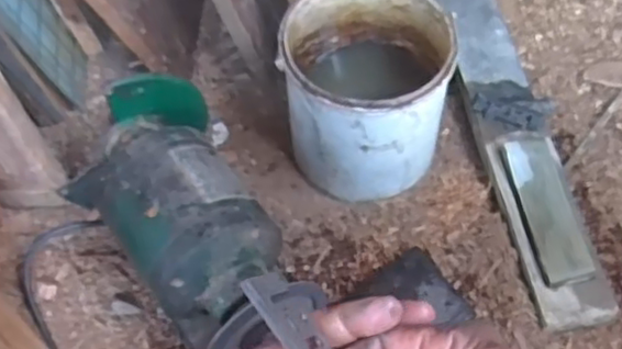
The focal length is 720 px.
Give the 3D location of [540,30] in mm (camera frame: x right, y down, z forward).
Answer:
(308, -193, 976)

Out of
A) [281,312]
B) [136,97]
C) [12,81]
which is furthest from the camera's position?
[12,81]

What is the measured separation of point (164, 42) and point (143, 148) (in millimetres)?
291

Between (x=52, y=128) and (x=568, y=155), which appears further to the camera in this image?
(x=52, y=128)

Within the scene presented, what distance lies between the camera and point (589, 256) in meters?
0.74

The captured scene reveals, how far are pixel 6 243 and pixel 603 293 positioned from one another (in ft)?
2.19

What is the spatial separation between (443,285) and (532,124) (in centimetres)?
24.6

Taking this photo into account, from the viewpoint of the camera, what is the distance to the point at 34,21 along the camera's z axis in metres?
0.91

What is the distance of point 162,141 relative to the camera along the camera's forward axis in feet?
2.24

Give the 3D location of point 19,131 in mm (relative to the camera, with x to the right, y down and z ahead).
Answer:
(-307, -44, 790)

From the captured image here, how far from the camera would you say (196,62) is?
38.18 inches

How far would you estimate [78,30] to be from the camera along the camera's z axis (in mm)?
984

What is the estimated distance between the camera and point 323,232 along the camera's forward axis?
0.82 metres

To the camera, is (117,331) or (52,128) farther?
(52,128)

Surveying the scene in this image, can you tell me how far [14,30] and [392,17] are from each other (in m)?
0.43

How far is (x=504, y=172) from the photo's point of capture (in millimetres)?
808

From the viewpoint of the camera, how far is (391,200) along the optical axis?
2.771ft

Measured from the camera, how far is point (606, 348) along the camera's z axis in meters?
0.72

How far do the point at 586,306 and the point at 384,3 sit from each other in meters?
0.39

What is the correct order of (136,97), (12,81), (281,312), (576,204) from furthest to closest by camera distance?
(12,81), (576,204), (136,97), (281,312)

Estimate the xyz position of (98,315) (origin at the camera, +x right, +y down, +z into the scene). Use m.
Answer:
(-0.229, 0.153, 0.788)

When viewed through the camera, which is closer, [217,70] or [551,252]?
[551,252]

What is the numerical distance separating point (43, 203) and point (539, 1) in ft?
2.29
